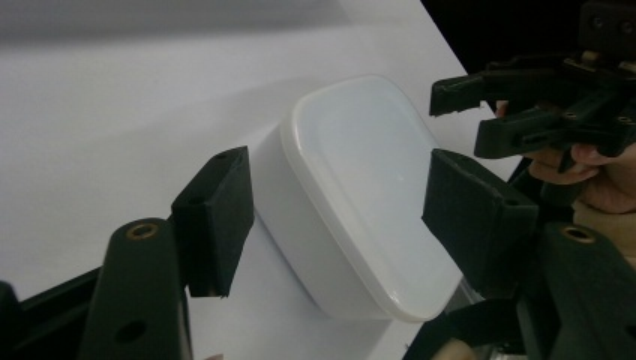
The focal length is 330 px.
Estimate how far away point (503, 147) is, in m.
0.18
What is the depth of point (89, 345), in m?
0.05
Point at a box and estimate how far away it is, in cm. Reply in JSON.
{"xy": [359, 186], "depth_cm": 15.3}
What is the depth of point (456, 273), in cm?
17.4
